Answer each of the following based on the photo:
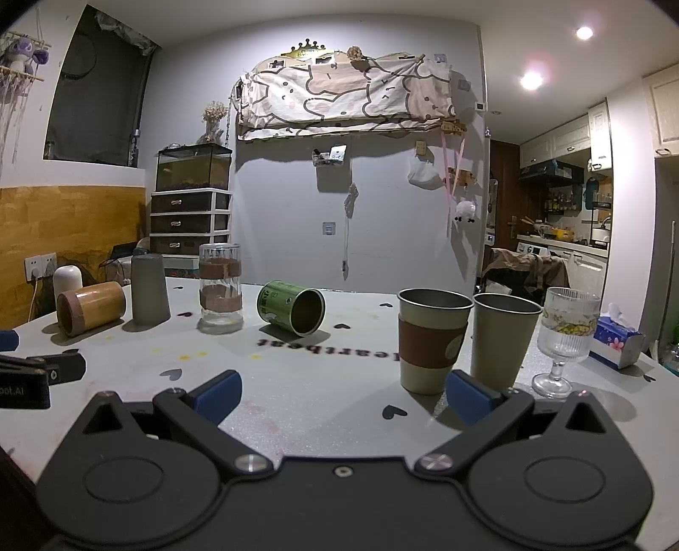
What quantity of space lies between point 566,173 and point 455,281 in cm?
215.2

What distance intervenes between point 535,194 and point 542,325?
3.48m

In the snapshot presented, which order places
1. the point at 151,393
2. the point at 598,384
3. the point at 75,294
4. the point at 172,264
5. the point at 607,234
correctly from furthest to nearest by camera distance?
the point at 607,234 → the point at 172,264 → the point at 75,294 → the point at 598,384 → the point at 151,393

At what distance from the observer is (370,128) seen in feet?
3.85

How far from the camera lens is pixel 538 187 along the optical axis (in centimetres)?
296.0

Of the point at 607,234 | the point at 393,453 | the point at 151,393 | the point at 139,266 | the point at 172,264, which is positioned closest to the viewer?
the point at 393,453

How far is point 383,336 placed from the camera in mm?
492

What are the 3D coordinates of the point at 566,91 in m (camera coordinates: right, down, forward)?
(1.467, -1.355, 1.387)

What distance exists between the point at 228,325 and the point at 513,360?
423 millimetres

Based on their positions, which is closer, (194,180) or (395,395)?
(395,395)

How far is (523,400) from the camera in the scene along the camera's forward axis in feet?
0.26

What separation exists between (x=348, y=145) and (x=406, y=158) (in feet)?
0.83

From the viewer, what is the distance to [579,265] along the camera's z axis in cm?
184.0

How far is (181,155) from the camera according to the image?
1.15 metres

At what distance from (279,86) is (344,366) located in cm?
133.1

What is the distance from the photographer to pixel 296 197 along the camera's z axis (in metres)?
1.31

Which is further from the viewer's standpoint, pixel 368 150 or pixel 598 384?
pixel 368 150

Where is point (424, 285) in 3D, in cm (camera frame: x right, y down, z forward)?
(33.6, -4.0, 133.1)

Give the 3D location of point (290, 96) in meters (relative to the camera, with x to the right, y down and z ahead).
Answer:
(-0.248, -0.872, 1.180)

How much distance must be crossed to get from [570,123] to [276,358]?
281.9cm

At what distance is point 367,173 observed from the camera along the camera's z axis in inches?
49.49

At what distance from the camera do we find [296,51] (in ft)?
3.75

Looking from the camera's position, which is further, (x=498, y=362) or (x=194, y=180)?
(x=194, y=180)
